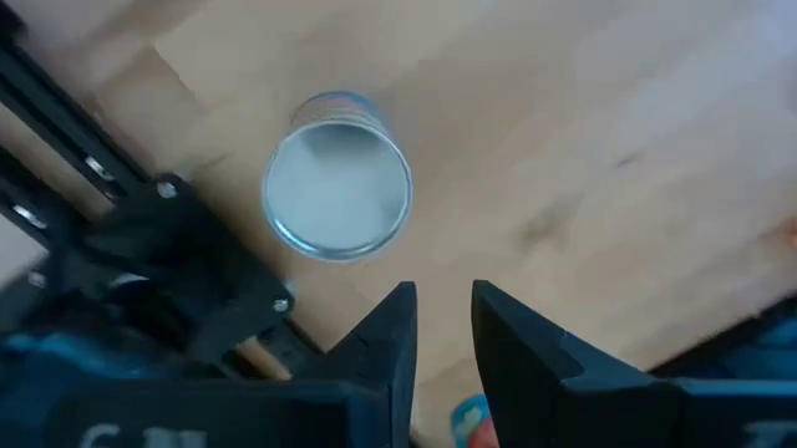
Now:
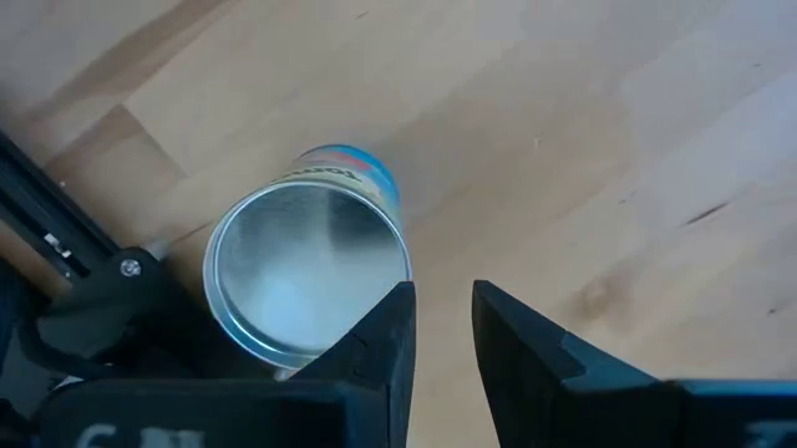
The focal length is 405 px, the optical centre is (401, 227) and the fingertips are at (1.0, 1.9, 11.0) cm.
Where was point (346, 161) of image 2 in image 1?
[354, 107]
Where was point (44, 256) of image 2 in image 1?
[86, 178]
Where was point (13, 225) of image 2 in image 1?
[57, 148]
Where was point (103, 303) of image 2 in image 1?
[145, 220]
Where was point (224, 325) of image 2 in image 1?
[274, 227]
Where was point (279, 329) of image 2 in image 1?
[311, 233]
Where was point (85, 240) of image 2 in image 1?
[121, 166]
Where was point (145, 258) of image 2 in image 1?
[178, 182]
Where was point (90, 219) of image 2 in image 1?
[122, 149]
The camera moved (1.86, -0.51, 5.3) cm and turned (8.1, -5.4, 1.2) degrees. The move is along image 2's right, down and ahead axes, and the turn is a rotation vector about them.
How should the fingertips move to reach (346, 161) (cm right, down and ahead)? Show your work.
In image 1: (354, 107)
Lens distortion: small
Without the rotation = (354, 107) rotated by (-8.1, 5.4, -1.2) degrees = (391, 168)
Shift in x = 391 − 346 = 45 px
Pixels from centre = 391 − 401 = -10 px
Depth = (focal length × move right − pixels from centre × move ahead) / shift = (405 × 1.86 − (-10) × 5.3) / 45 = (753.3 − (-53)) / 45 = 806.3 / 45 = 17.9 cm
Right of the camera = (x − centre x) × depth / focal length = (346 − 401) × 17.9 / 405 = -2.4 cm
Down from the camera = (y − centre y) × depth / focal length = (161 − 227) × 17.9 / 405 = -2.9 cm
Offset = (right, down, depth) − fingertips = (-2.4, -2.9, 17.9) − (1.0, 1.9, 11.0) = (-3.4, -4.8, 6.9) cm
Would the fingertips close on that exact spot? no
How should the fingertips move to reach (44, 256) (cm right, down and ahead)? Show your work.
In image 1: (86, 178)
Lens distortion: small
Without the rotation = (86, 178) rotated by (-8.1, 5.4, -1.2) degrees = (144, 243)
Shift in x = 144 − 44 = 100 px
Pixels from centre = 144 − 401 = -257 px
Depth = (focal length × move right − pixels from centre × move ahead) / shift = (405 × 1.86 − (-257) × 5.3) / 100 = (753.3 − (-1362.1)) / 100 = 2115.4 / 100 = 21.2 cm
Right of the camera ≈ -19.0 cm
Down from the camera ≈ 1.6 cm
Offset = (right, down, depth) − fingertips = (-19.0, 1.6, 21.2) − (1.0, 1.9, 11.0) = (-20.0, -0.3, 10.2) cm
Would the fingertips close on that exact spot? no
